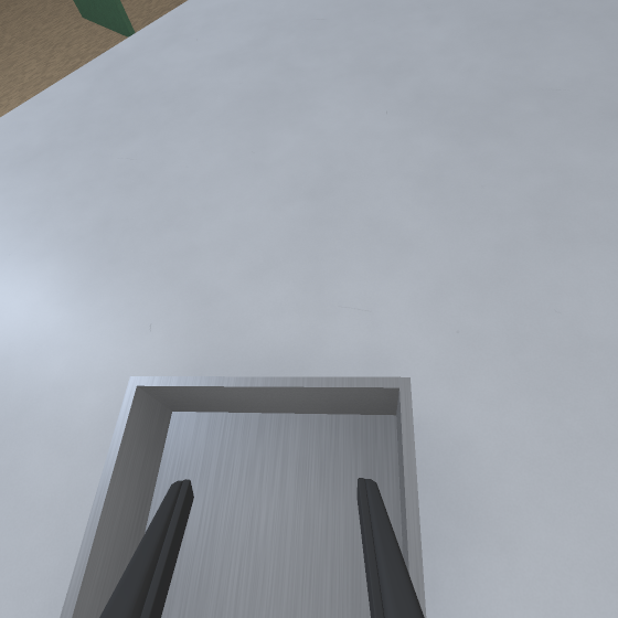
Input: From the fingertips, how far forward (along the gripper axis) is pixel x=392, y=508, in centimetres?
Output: 2.7 centimetres
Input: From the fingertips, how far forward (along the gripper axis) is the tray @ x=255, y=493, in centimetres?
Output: 3.6 centimetres
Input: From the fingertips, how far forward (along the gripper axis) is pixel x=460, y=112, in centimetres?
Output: 21.9 centimetres
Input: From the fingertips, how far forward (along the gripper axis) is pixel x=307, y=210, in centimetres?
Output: 16.6 centimetres
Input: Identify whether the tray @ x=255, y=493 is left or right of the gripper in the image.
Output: Left
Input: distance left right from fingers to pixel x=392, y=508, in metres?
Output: 0.040 metres right
